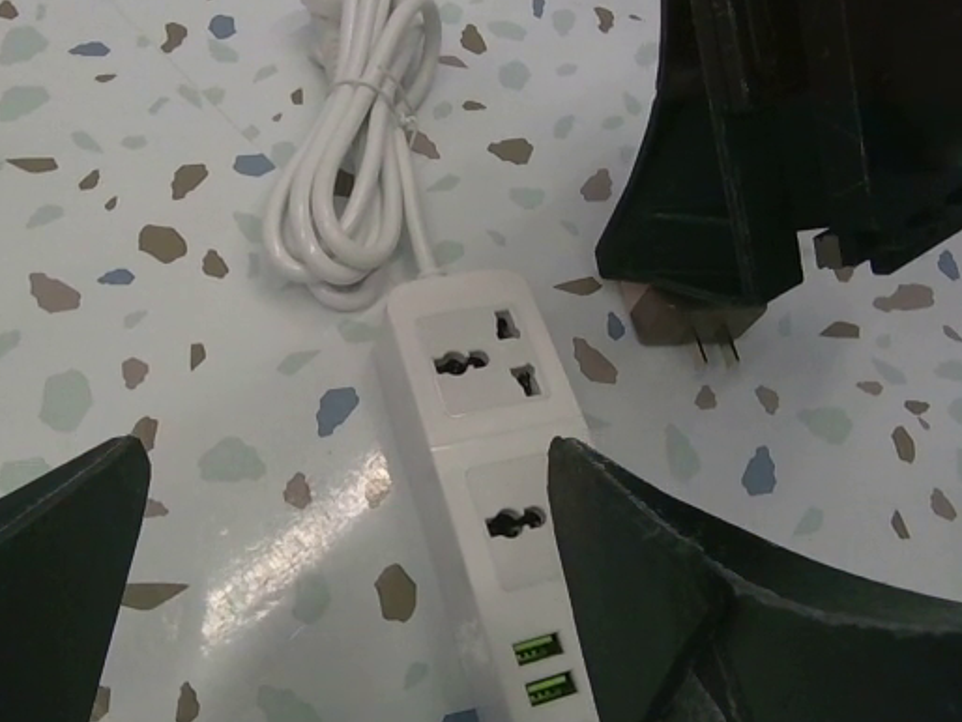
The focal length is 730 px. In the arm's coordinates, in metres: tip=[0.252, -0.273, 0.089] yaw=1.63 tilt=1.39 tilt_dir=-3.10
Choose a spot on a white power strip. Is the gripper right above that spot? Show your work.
White power strip: pixel (476, 389)
Going straight down, the gripper lands at: (329, 557)
Offset right in the image ≈ 0.041 m
Offset up in the image ≈ 0.042 m
Image right, in the arm's axes = (cos(yaw), sin(yaw)) = (cos(1.63), sin(1.63)) = (-0.059, 0.998)
Image up, in the arm's axes = (-sin(yaw), cos(yaw)) = (-0.998, -0.059)
Move = offset right × image right + offset up × image up = 0.041 × (-0.059, 0.998) + 0.042 × (-0.998, -0.059) = (-0.044, 0.038) m
Target = tip + move = (0.252, -0.273) + (-0.044, 0.038) = (0.208, -0.235) m
Length of the move = √((-0.044)² + 0.038²) = 0.058 m
Lined up (within 0.02 m)? 0.058 ≥ 0.02, so no
